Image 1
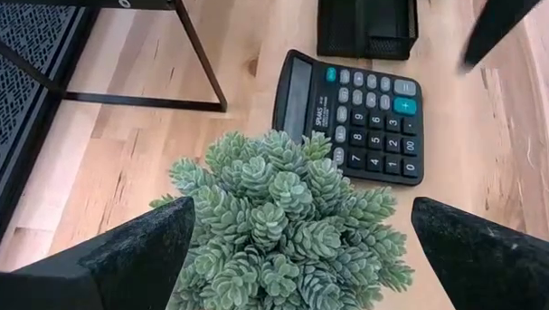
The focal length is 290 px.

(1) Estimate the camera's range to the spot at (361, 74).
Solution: From the viewpoint of this photo, the spot at (361, 74) is 30.0 centimeters away.
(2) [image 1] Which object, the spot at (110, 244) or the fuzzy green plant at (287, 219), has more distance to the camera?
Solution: Comparing the fuzzy green plant at (287, 219) and the spot at (110, 244), the more distant object is the fuzzy green plant at (287, 219).
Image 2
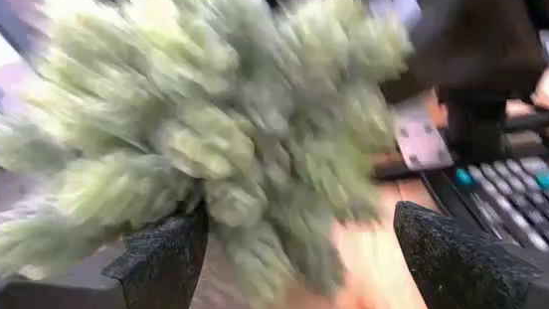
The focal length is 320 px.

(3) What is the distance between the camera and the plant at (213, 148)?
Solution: From the viewpoint of this photo, the plant at (213, 148) is 9.1 centimeters away.
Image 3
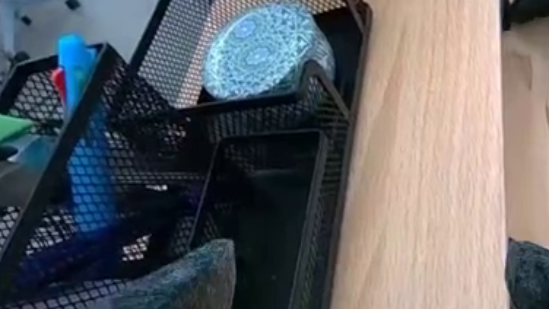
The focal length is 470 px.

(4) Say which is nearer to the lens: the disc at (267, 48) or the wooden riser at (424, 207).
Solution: In the comparison between the disc at (267, 48) and the wooden riser at (424, 207), the closer to the camera is the wooden riser.
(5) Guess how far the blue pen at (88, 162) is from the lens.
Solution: In camera coordinates, the blue pen at (88, 162) has a depth of 16.7 centimeters.
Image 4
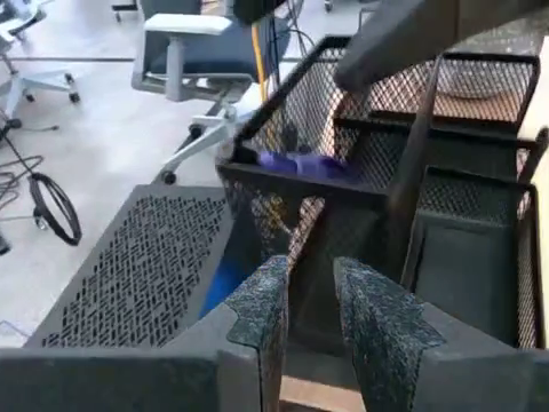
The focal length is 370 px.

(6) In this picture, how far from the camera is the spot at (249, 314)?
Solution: The spot at (249, 314) sits 7.0 centimeters from the camera.
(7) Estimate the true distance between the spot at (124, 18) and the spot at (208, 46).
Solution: Taking depth into account, the spot at (124, 18) and the spot at (208, 46) are 310.9 centimeters apart.
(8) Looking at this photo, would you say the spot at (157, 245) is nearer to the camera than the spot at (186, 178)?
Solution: Yes
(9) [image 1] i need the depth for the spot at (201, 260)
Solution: From the look of it, the spot at (201, 260) is 13.3 centimeters from the camera.
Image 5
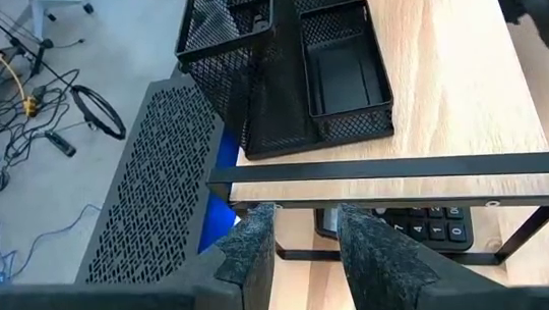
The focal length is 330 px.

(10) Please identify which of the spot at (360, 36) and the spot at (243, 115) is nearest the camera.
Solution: Depth-wise, of the spot at (360, 36) and the spot at (243, 115), the nearer is the spot at (243, 115).
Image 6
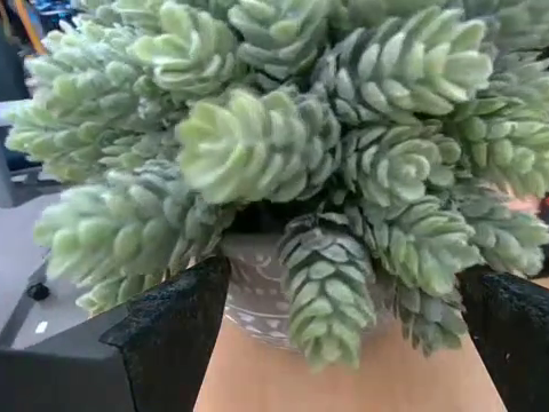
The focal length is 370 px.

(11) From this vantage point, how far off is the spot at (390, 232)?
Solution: Looking through the camera, the spot at (390, 232) is about 8.9 centimeters away.
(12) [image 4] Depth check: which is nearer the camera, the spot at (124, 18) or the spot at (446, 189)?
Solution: Of the spot at (124, 18) and the spot at (446, 189), the camera is closer to the spot at (446, 189).
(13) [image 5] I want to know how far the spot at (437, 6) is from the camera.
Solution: From the look of it, the spot at (437, 6) is 26.7 centimeters from the camera.
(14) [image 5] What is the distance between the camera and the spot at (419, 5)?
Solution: The distance from the camera to the spot at (419, 5) is 27.3 centimeters.
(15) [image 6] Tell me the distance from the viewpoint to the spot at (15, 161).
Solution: Relative to the camera, the spot at (15, 161) sits at a depth of 106.4 centimeters.
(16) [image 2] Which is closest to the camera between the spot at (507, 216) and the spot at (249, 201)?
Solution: Of the spot at (249, 201) and the spot at (507, 216), the one nearer the lens is the spot at (249, 201).
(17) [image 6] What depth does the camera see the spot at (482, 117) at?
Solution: The camera's distance to the spot at (482, 117) comes out to 9.0 centimeters.
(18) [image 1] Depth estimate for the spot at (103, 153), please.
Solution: The distance from the camera to the spot at (103, 153) is 31.9 centimeters.
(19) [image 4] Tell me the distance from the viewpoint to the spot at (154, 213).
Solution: The distance from the camera to the spot at (154, 213) is 69.8 centimeters.
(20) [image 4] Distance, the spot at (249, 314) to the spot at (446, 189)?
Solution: The Euclidean distance from the spot at (249, 314) to the spot at (446, 189) measures 18.0 centimeters.
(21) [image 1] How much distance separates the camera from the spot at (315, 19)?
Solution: The depth of the spot at (315, 19) is 36.4 centimeters.
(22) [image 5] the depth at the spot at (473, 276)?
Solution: The depth at the spot at (473, 276) is 6.0 centimeters.
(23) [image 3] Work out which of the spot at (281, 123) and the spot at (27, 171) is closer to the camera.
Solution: Between the spot at (281, 123) and the spot at (27, 171), the one that comes first in depth is the spot at (27, 171).
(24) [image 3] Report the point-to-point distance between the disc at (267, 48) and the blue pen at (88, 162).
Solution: Straight-line distance, the disc at (267, 48) to the blue pen at (88, 162): 9.9 centimeters.
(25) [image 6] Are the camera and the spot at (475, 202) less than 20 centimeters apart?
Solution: Yes
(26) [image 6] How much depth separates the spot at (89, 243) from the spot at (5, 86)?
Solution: The spot at (5, 86) is more remote from the camera than the spot at (89, 243) by 116.4 centimeters.
